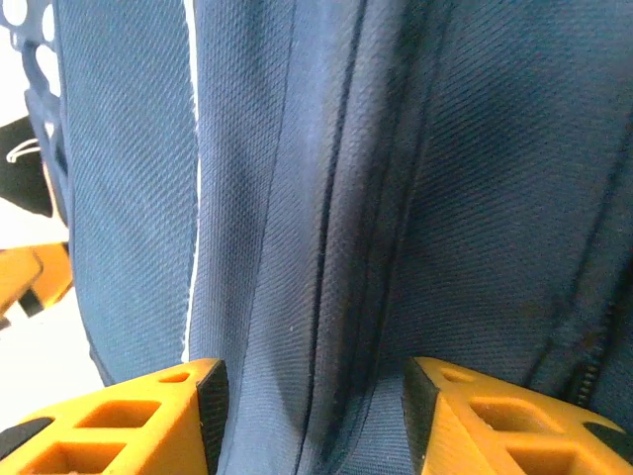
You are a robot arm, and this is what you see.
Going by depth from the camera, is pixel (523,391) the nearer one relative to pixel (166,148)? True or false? True.
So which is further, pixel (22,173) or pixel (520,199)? Pixel (22,173).
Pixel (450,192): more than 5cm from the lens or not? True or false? True.
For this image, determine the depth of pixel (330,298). 8cm.
